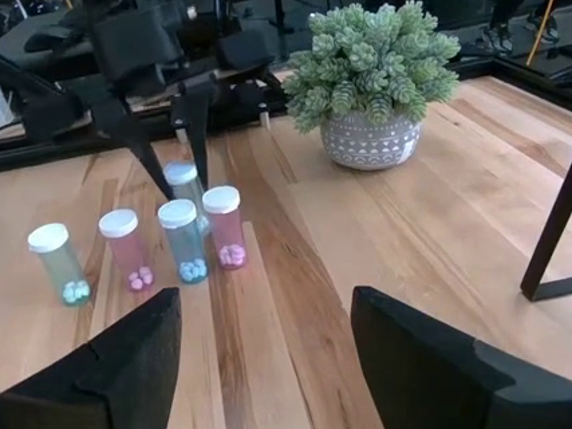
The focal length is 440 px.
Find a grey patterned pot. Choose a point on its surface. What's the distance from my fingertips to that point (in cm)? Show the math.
Where the fingertips would meet: at (275, 303), depth ~ 10.9 cm
Grey patterned pot: at (365, 146), depth ~ 39.2 cm
Ahead = object depth - fingertip depth = 39.2 - 10.9 = 28.3 cm
Right of the fingertips ~ 10.9 cm
Down from the fingertips ~ -9.3 cm
Distance = sqrt(ahead**2 + right**2 + down**2) = sqrt(28.3**2 + 10.9**2 + (-9.3)**2) = 31.7 cm
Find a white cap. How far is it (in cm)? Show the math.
Location: (221, 200)
Edge pixels: (202, 199), (239, 199)
Size in the image = 239 - 202 = 37 px
Actual size ~ 2.6 cm
Depth = focal length * actual size / size in the image = 440 * 2.6 / 37 = 30.9 cm
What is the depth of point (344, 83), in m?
0.361
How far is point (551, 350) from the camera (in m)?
0.239
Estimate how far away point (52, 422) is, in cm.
4.4
